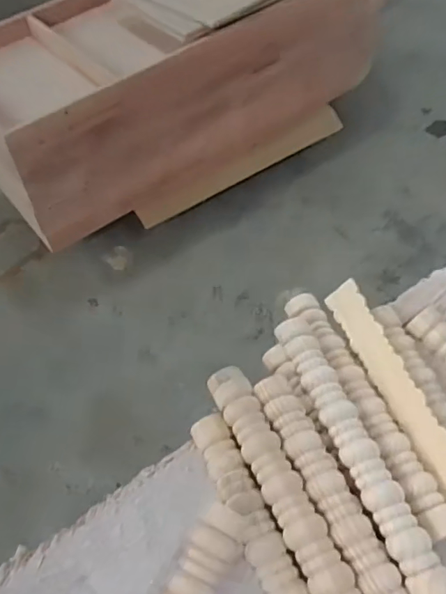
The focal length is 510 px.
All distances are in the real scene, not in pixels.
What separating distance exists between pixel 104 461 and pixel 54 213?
59.6 centimetres

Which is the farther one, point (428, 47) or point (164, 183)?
point (428, 47)

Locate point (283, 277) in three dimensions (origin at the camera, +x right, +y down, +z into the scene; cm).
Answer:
(16.7, -5.2, 146.6)

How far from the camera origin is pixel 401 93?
1870mm

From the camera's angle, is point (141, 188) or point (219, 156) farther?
point (219, 156)

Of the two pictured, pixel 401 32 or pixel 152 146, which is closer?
pixel 152 146

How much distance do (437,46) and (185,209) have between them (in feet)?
4.01

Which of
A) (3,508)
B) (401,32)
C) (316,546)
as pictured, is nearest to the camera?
(316,546)

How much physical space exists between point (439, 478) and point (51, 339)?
0.93 m

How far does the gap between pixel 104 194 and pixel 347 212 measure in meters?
0.75

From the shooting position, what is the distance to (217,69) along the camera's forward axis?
147.7 cm

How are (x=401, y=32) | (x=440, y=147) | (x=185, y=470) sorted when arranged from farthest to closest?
(x=401, y=32) > (x=440, y=147) > (x=185, y=470)

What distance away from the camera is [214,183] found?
1.54 m

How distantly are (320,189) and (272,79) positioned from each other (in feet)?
1.18

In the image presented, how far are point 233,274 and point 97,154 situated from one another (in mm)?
475

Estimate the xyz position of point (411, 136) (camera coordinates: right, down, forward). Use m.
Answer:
(0.616, -0.527, 1.784)

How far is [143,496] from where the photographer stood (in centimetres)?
46.5

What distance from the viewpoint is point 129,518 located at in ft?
1.48

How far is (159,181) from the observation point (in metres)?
1.43

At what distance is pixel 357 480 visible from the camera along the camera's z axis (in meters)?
0.46

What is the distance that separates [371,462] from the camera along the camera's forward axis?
0.46m

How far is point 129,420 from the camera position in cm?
118.4

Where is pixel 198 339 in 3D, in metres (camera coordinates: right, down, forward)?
(-0.067, 0.113, 1.317)
